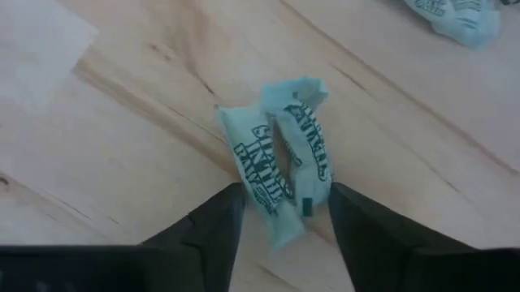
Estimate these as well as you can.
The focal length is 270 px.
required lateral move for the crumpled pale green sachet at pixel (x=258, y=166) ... left
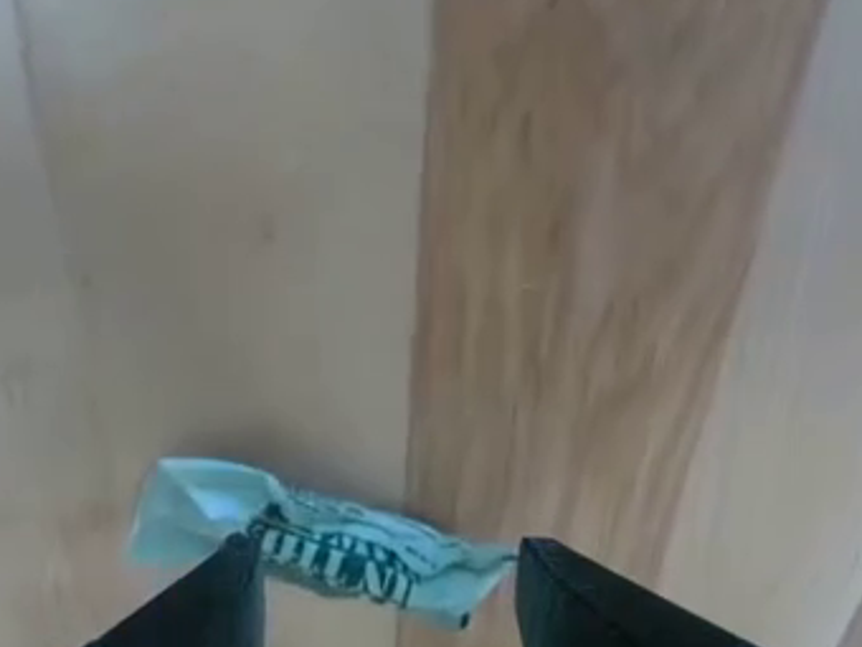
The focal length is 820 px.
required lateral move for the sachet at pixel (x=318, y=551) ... left
